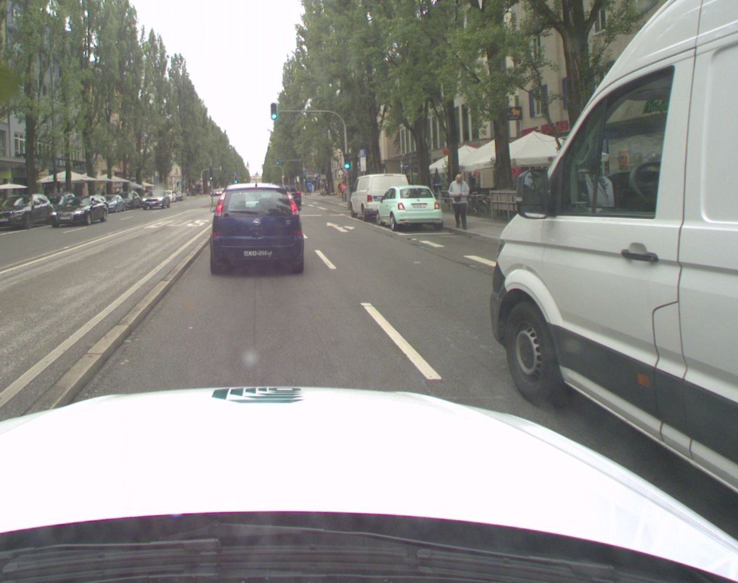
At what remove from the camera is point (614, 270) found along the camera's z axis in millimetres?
3193

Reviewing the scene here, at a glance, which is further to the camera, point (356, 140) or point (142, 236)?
point (356, 140)

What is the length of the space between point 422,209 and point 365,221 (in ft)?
16.7

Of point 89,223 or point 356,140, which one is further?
point 356,140

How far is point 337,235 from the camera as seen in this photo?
55.1ft

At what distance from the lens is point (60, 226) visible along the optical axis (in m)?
23.6

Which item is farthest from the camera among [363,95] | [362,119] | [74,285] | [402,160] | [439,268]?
[402,160]

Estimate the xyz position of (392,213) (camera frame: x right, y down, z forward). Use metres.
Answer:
(0.70, -2.56, 18.50)

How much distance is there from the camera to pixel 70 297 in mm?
6696

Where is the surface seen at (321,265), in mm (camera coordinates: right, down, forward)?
(-942, -463, 10439)

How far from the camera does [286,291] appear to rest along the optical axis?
29.7 ft

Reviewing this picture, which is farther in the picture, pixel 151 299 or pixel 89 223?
pixel 89 223

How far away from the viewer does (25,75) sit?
33.2 m

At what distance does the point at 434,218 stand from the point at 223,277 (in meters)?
10.1

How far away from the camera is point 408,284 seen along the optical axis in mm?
8599

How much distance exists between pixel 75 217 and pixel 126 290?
1935 cm

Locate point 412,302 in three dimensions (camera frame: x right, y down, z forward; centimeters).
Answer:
(49, 11, 741)

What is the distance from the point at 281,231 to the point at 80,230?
1526 cm

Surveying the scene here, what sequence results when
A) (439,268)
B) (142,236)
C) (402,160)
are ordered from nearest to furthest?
(439,268)
(142,236)
(402,160)

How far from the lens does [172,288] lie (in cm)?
788

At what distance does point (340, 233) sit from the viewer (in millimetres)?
17349

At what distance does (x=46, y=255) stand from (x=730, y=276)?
12.0 metres

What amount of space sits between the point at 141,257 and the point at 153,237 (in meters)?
4.43
